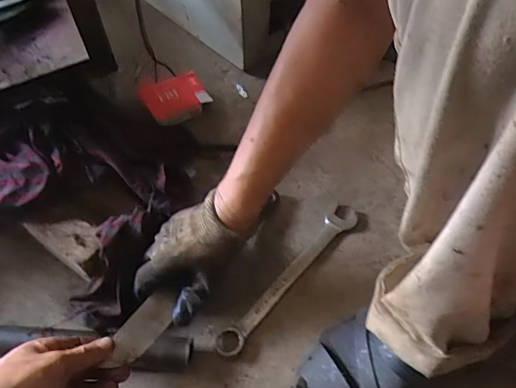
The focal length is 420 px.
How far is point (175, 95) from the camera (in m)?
0.66
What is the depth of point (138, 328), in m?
0.43
